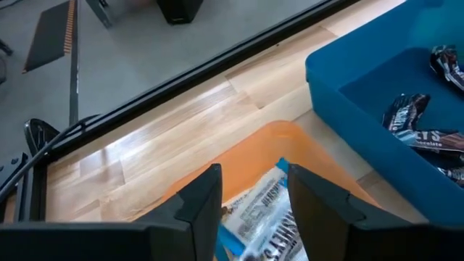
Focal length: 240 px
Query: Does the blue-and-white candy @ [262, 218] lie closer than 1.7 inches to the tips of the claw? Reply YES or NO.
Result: NO
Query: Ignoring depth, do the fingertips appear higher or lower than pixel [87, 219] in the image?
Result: higher
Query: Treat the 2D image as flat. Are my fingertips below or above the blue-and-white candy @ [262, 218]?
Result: above
